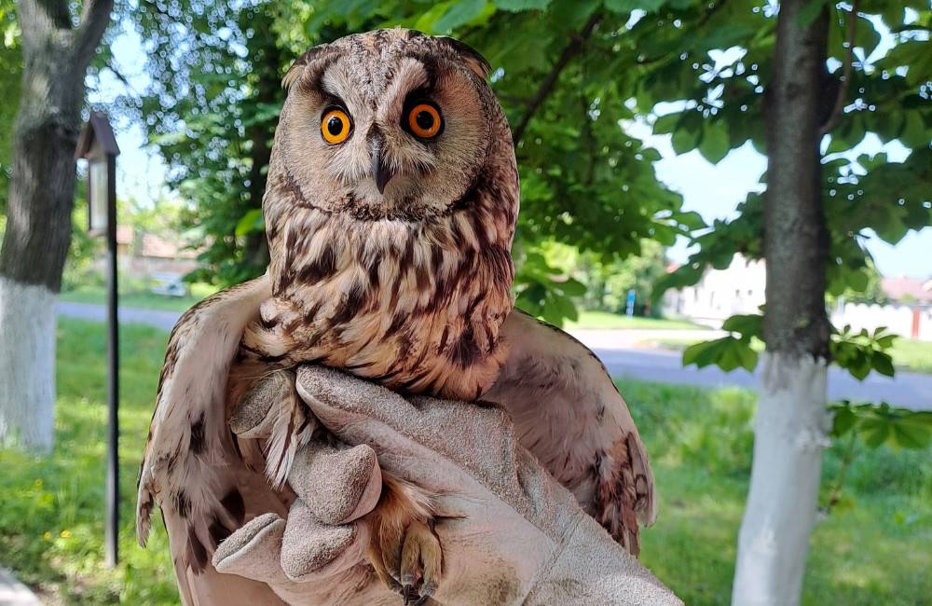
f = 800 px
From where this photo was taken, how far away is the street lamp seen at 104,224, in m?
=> About 3.83 m
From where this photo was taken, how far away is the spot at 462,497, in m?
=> About 1.46 m
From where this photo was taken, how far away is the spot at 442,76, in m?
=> About 1.38 m
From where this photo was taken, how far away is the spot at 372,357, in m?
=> About 1.42 m
